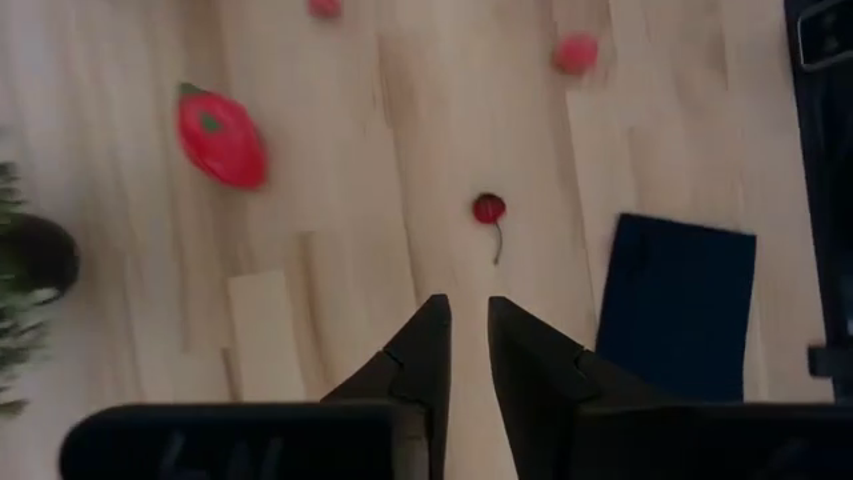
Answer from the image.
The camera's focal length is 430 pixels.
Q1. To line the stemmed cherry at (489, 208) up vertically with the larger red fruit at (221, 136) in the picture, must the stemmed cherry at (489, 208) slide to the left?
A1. yes

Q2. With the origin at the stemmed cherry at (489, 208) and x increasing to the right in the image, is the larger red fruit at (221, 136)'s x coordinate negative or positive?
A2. negative

